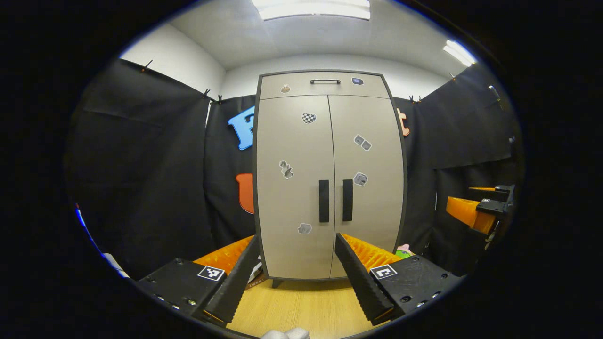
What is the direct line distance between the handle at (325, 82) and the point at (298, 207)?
About 55.7 centimetres.
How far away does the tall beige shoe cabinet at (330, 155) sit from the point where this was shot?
About 49.5 centimetres.
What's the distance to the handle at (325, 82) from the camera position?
About 50.4 centimetres.
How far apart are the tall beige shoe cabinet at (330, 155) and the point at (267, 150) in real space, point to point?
About 21.4 centimetres.
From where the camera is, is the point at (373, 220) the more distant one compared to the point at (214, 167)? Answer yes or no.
No.
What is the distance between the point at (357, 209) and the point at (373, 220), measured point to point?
About 8.8 centimetres.
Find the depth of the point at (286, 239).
About 49.5 centimetres.
